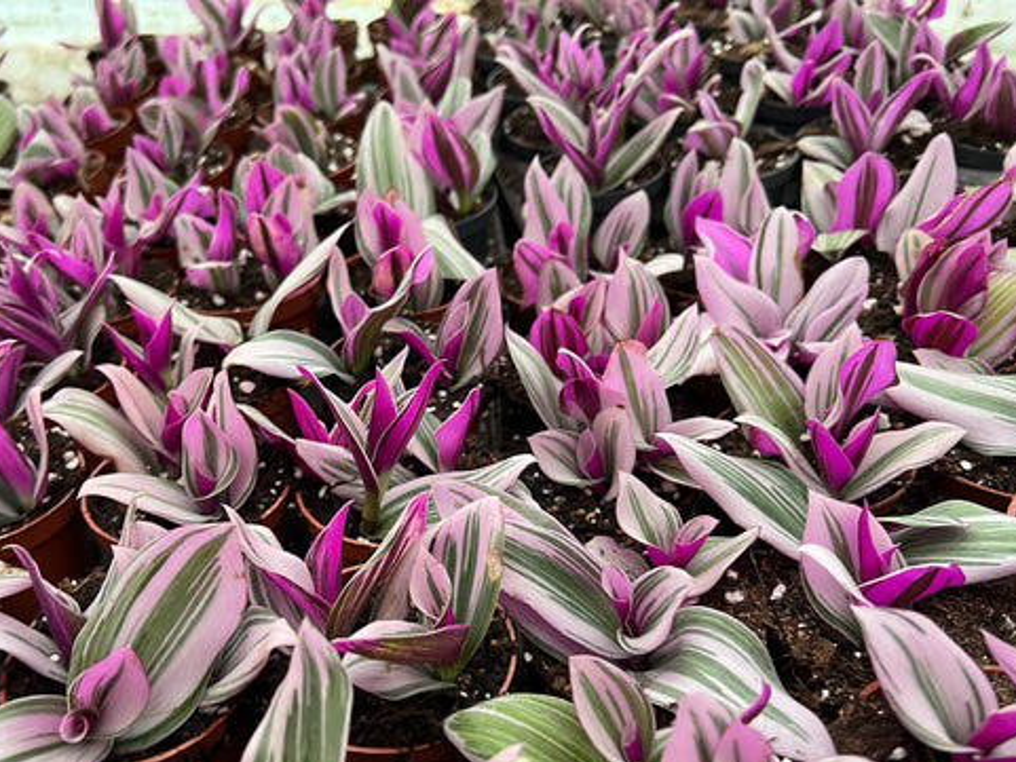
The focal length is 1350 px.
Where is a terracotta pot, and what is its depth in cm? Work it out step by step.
Pixel: (110, 539)
Opposite edges: (81, 516), (290, 505)
Size in the image = sqrt((290 - 81)^2 + (516 - 505)^2) = 209 px
Physical size: about 7.3 cm
Depth = focal length * physical size / size in the image = 1350 * 7.3 / 209 = 47.2 cm
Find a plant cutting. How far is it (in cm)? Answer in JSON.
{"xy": [110, 672], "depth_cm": 35.4}
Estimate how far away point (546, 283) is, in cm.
51.6
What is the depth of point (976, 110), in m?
0.637
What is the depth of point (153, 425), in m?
0.461
